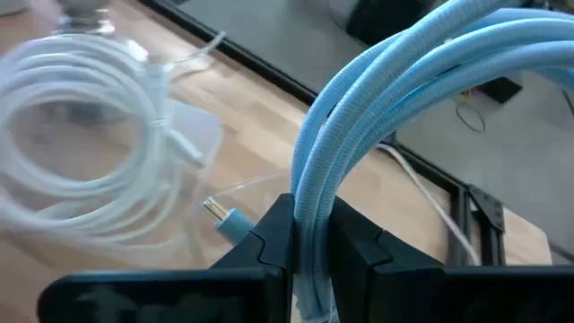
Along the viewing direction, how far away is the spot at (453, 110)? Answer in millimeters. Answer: 2410
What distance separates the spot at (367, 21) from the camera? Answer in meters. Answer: 2.409
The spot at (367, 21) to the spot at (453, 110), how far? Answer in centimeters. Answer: 102.7
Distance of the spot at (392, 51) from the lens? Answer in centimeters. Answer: 7.7
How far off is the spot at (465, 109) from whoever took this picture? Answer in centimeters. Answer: 250.0
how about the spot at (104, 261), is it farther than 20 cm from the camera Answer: yes
